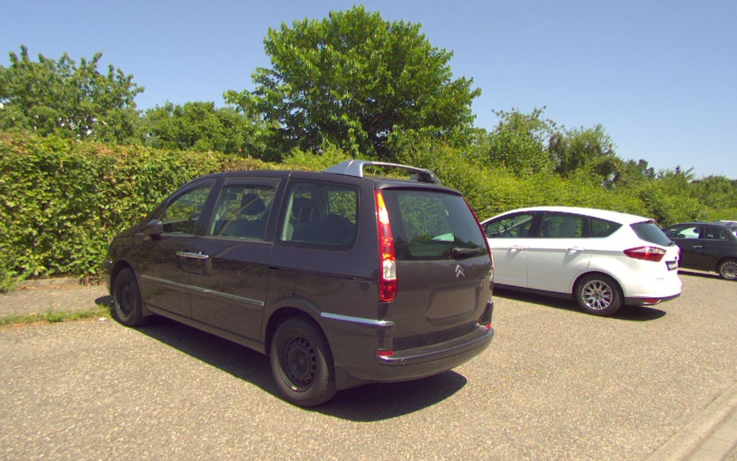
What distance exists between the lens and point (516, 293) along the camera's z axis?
390 inches

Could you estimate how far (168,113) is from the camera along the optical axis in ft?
121

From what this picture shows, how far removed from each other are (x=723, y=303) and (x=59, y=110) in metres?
17.5

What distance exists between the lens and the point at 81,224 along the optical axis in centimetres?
722

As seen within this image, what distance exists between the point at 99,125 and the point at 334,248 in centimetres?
1566

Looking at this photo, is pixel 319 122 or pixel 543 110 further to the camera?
pixel 543 110

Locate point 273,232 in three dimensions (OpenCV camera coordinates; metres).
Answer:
(-0.76, 0.01, 4.11)

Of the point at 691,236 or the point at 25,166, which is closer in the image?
the point at 25,166

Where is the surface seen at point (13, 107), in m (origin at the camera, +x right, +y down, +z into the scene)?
(-10.80, -3.61, 14.90)

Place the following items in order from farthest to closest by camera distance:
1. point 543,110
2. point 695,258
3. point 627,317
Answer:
point 543,110 > point 695,258 > point 627,317

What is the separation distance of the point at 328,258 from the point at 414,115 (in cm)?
1812

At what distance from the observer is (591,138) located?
2881 cm

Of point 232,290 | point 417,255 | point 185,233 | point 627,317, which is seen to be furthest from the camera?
point 627,317

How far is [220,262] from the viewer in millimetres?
4472

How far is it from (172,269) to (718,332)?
7.20 metres

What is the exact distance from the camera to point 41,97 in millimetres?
15844

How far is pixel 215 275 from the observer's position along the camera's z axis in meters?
4.53

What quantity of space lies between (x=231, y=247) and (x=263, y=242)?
1.33 feet

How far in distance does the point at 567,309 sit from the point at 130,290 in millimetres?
6522

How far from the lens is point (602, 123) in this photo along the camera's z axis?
28718mm

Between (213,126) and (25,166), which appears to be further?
(213,126)

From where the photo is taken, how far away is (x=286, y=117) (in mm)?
22026

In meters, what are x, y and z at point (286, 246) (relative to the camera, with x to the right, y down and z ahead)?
(-0.64, 0.11, 4.00)
